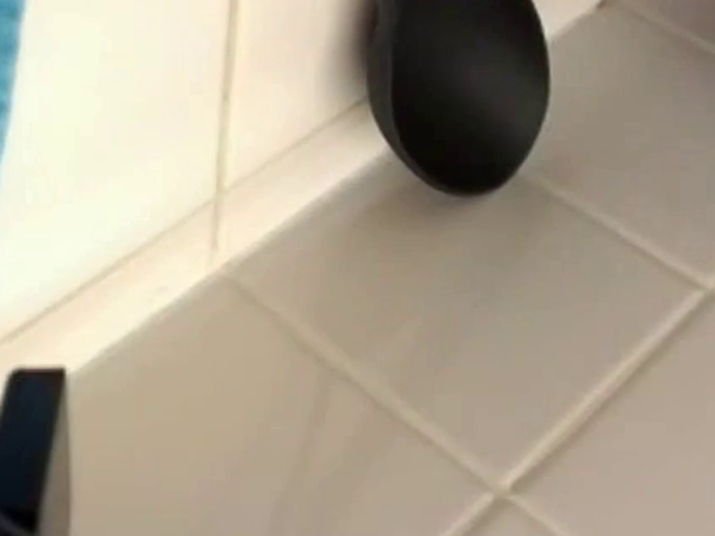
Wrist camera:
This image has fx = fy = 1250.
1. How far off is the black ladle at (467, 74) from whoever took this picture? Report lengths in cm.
39.6
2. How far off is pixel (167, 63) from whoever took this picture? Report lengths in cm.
31.0
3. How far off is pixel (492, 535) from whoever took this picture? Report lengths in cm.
34.6
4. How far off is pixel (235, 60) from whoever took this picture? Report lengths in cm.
33.2
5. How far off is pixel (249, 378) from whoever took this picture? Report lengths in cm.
36.7
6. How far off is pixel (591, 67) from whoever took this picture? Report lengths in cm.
48.3
